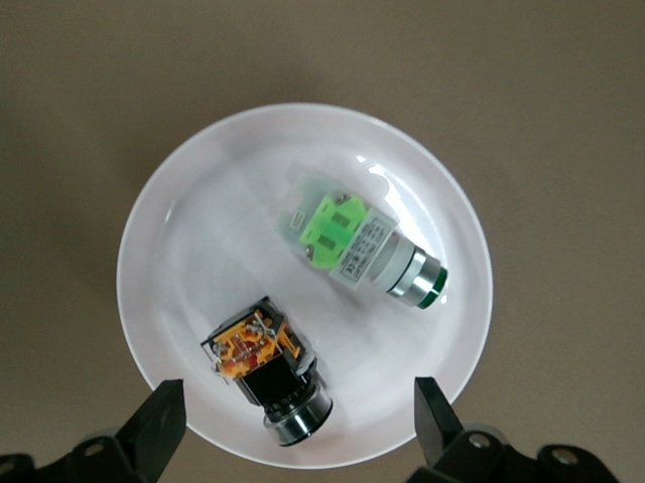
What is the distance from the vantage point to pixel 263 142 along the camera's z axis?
0.622ft

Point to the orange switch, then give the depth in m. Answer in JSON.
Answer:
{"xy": [264, 367], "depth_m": 0.184}

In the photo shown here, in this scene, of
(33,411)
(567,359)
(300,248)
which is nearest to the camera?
(300,248)

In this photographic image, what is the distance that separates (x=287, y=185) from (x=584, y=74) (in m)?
0.153

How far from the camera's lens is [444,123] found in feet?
0.632

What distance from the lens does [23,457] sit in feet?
0.329

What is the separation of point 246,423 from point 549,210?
0.195 meters

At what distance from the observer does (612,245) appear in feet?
0.647

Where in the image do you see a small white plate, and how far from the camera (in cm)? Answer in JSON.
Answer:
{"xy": [151, 221], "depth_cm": 19.4}

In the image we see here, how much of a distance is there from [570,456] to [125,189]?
215 millimetres

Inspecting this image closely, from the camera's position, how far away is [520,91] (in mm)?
188

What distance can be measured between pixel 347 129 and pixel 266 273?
3.31 inches

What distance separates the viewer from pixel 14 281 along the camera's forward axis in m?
0.216

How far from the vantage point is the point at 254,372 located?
7.28 inches

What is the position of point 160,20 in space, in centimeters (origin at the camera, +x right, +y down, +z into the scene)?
(-8.1, -11.0, 19.1)

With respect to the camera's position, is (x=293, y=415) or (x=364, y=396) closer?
(x=293, y=415)

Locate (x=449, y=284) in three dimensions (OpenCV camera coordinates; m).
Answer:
(0.063, 0.021, 0.197)

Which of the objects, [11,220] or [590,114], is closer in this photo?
[590,114]

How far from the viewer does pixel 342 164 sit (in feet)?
0.627
